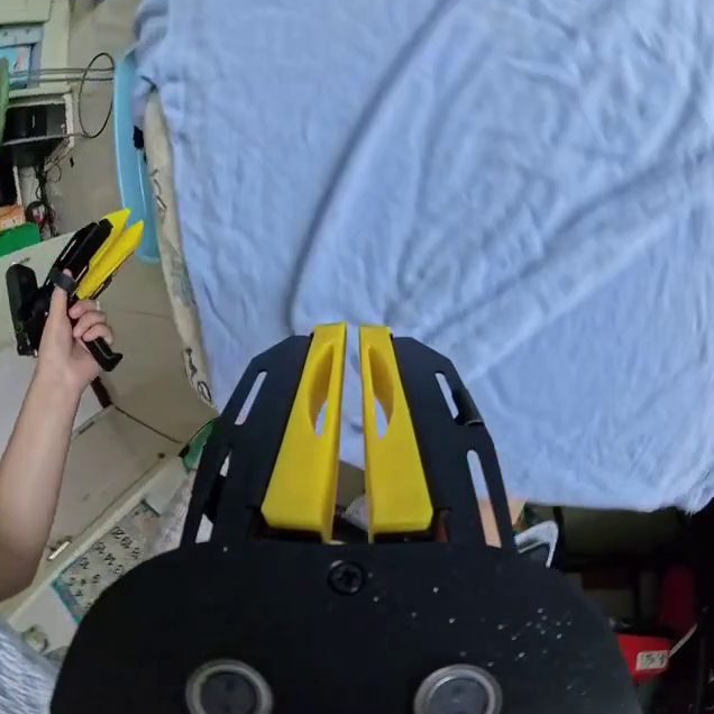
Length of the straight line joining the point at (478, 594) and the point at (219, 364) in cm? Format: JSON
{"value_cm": 54.2}

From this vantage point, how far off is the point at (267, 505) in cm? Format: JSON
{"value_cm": 6.4}

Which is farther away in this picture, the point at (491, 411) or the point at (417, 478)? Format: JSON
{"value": "point at (491, 411)"}

